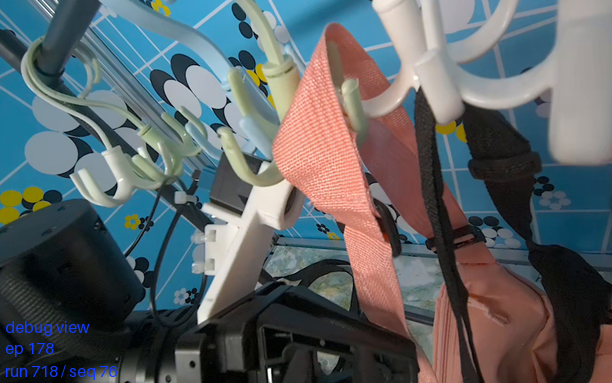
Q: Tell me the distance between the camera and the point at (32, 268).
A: 15.4 centimeters
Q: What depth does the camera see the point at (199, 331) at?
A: 15.7 centimeters
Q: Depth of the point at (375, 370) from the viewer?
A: 8.0 centimeters
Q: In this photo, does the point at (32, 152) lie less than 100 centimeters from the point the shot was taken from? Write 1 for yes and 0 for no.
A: 1
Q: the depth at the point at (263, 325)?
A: 16.0 centimeters
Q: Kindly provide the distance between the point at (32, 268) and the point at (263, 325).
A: 11.0 centimeters
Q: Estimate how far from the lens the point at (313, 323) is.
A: 16.5 centimeters
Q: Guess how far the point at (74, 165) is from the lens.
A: 65.4 centimeters
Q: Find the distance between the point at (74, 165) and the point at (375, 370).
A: 75.1 centimeters
